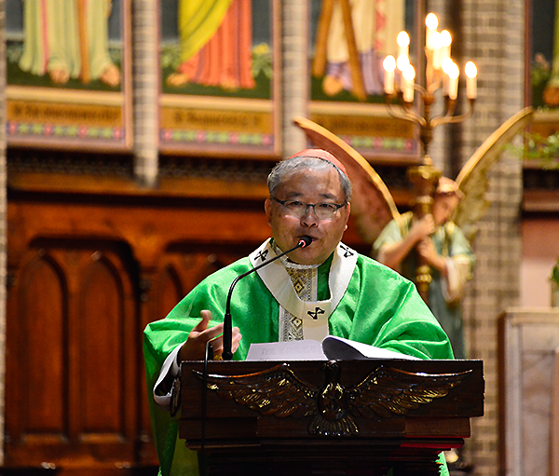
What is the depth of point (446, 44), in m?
13.121
